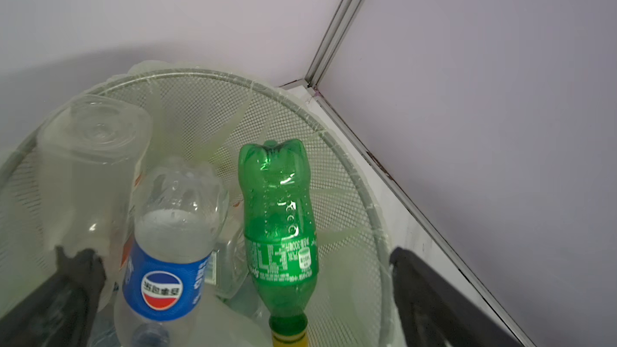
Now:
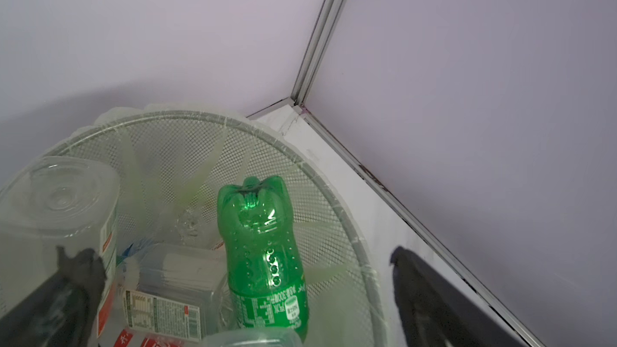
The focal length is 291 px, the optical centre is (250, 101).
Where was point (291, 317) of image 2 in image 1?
[303, 266]
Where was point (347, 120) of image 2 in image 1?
[359, 106]
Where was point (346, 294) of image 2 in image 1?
[356, 254]
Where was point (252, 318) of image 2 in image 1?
[266, 264]
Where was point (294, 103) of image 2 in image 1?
[308, 85]
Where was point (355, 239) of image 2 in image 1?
[370, 205]
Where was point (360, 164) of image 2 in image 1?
[368, 151]
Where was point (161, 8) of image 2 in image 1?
out of view
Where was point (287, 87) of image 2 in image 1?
[302, 68]
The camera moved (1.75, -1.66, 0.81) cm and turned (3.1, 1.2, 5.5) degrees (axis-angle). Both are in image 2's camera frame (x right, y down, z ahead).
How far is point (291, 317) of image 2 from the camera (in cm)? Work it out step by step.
Same point in image 1: (303, 266)
Lens distortion: small, but non-square pixels can throw off triangulation
Depth ≈ 20.8 cm
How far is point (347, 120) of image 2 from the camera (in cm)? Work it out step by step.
Same point in image 1: (359, 106)
Lens distortion: small
Corrected for the turn = (359, 106) rotated by (-3.1, -1.2, -5.5) degrees = (353, 112)
Disparity in y = 112 - 120 = -8 px, too small to triangulate
Depth ≈ 69.4 cm
